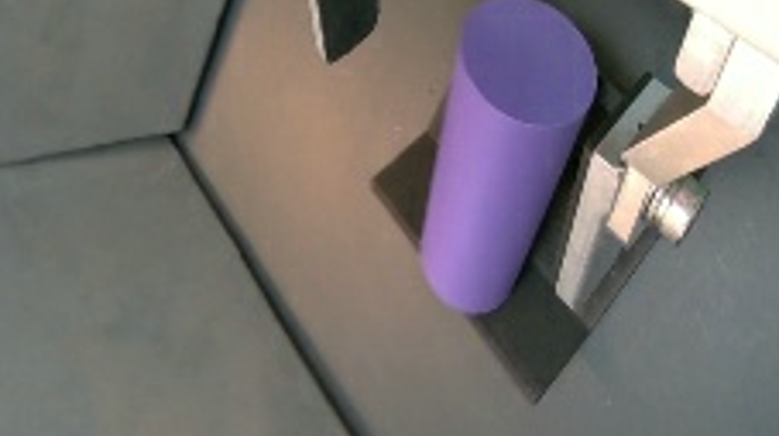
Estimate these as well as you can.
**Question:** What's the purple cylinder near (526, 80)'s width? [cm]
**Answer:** about 4.6 centimeters

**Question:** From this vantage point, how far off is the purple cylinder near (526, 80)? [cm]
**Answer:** about 18.2 centimeters

